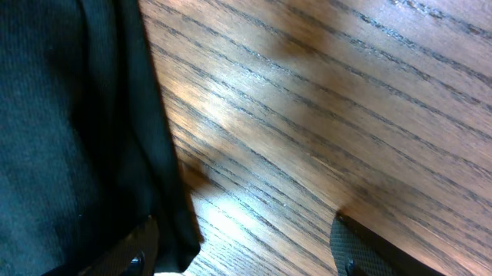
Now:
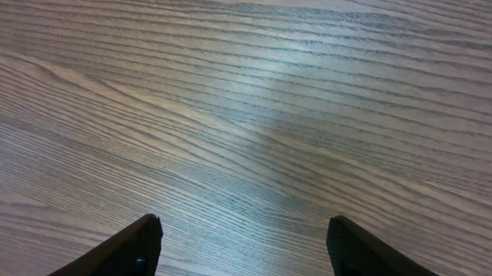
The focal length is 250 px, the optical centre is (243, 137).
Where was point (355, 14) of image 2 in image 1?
out of view
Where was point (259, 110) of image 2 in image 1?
[483, 206]
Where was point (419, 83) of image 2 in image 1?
out of view
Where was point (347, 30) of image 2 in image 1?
out of view
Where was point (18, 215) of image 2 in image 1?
out of view
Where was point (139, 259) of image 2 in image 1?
on the gripper
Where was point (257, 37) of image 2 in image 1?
out of view
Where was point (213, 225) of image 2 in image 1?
out of view
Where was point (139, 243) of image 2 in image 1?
on the gripper
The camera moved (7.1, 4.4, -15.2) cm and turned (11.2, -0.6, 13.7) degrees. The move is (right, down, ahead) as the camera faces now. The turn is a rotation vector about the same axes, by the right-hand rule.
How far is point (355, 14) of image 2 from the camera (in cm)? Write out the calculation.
Same point in image 1: out of view, so can't triangulate
Depth by eye ≈ 20.0 cm
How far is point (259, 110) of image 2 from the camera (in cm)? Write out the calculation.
Same point in image 1: (483, 206)
Lens distortion: small
Corrected for the turn = (483, 206) rotated by (-11.2, 0.6, -13.7) degrees = (517, 197)
Disparity in x = 517 - 259 = 258 px
Pixels from centre = 517 - 243 = 274 px
Depth = (focal length × move right - pixels from centre × move ahead) / disparity = (250 × 7.1 - 274 × (-15.2)) / 258 = (1775 - (-4164.8)) / 258 = 5939.8 / 258 = 23.0 cm
